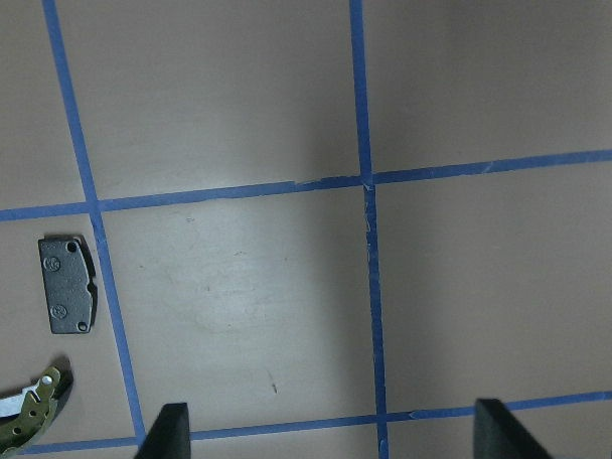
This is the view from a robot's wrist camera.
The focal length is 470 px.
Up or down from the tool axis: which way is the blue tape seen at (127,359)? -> down
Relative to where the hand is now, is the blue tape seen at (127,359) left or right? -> left
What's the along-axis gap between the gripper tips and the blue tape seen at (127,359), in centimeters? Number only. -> 27.6
